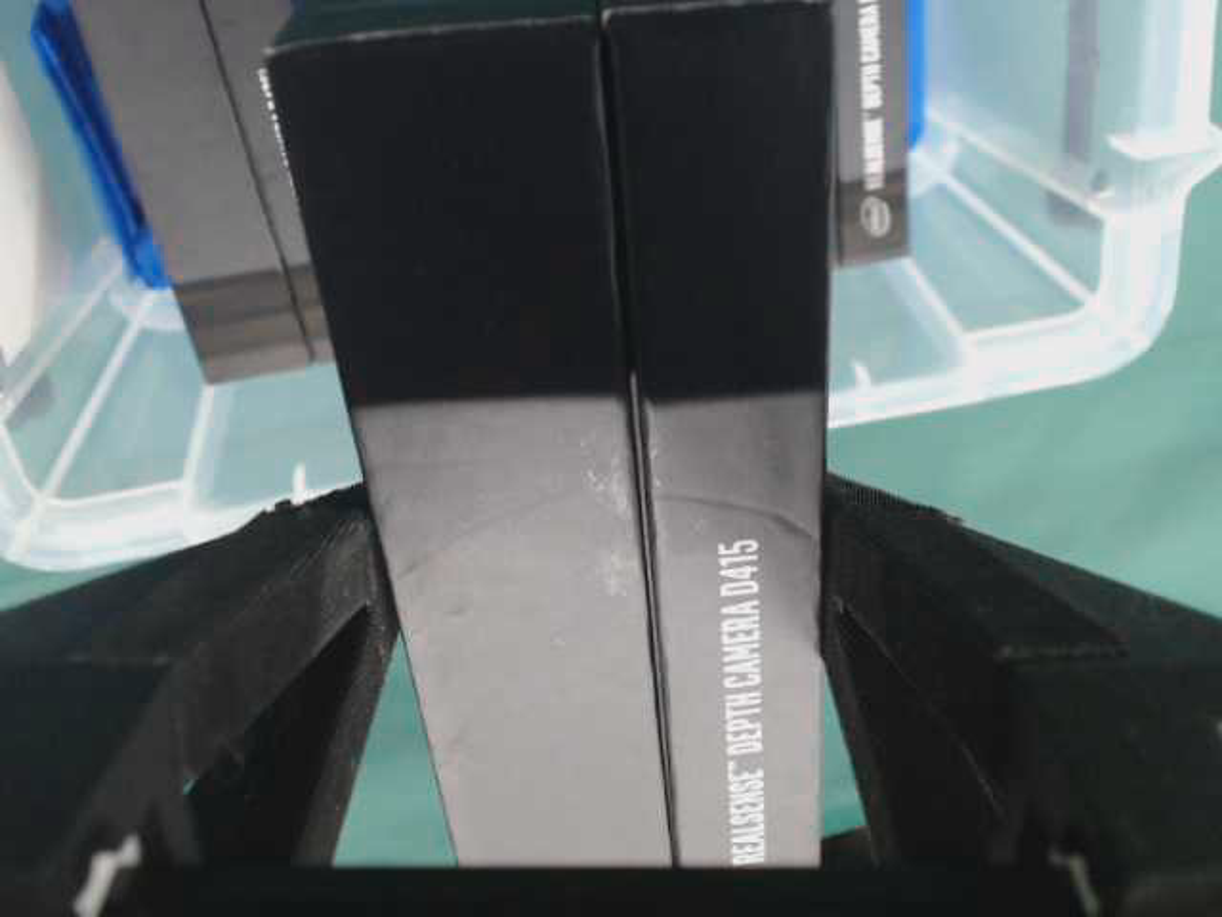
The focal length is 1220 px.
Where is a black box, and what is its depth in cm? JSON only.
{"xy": [722, 85], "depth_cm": 11.6}
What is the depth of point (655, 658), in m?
0.153
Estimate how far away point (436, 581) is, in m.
0.145
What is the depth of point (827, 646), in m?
0.150
